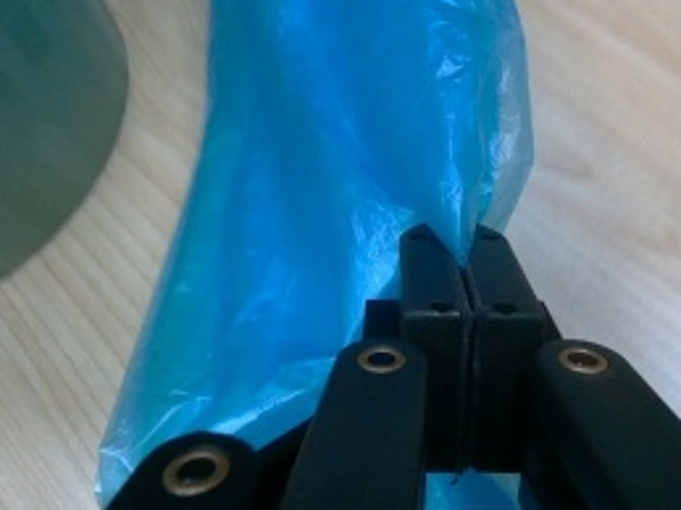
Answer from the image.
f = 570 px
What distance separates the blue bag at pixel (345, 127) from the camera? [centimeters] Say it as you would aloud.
fifteen centimetres

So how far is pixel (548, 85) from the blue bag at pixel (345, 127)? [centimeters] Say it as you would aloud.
nine centimetres

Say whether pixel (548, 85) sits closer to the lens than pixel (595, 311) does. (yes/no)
no

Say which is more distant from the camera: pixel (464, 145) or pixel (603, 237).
pixel (603, 237)

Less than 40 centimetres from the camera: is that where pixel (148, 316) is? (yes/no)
yes

